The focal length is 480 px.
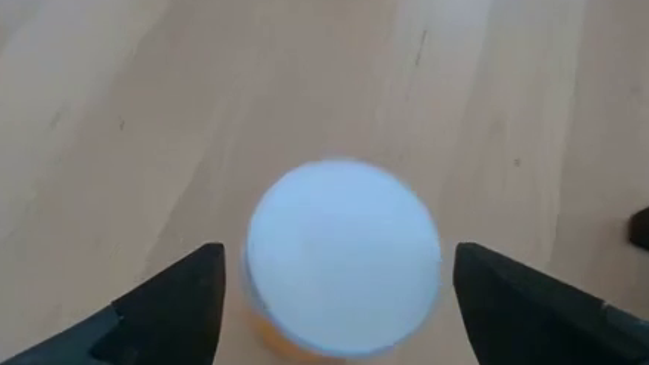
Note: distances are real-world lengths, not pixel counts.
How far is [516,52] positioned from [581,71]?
0.108ft

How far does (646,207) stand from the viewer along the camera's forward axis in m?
0.20

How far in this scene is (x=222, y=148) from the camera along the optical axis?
7.30 inches

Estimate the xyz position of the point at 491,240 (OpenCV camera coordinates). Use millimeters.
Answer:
(64, 22, 189)

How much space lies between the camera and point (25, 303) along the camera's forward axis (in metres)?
0.15

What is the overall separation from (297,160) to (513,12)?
0.470 ft

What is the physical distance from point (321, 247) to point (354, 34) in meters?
0.14

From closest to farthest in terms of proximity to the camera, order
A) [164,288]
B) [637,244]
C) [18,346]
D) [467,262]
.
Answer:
[164,288]
[467,262]
[18,346]
[637,244]

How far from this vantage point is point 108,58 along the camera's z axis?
0.19 m

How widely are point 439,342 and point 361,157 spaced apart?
2.96 inches

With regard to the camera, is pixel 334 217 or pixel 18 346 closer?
pixel 334 217

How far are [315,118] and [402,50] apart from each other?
58 millimetres

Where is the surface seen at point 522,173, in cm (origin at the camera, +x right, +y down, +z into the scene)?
(8.2, -0.4, 20.5)

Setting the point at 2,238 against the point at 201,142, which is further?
the point at 201,142

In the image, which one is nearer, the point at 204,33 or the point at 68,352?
the point at 68,352

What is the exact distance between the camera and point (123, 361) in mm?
58

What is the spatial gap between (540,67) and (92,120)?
0.20 m

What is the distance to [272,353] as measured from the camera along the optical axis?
15.6 centimetres

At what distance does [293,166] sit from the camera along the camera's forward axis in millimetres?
187

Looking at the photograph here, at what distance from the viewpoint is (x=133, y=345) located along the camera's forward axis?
6.2 centimetres

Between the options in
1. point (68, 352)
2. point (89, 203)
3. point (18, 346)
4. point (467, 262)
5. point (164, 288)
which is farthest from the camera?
point (89, 203)

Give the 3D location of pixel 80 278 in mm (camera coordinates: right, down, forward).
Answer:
(-81, 32, 155)

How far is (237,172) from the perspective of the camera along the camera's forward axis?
0.18 m
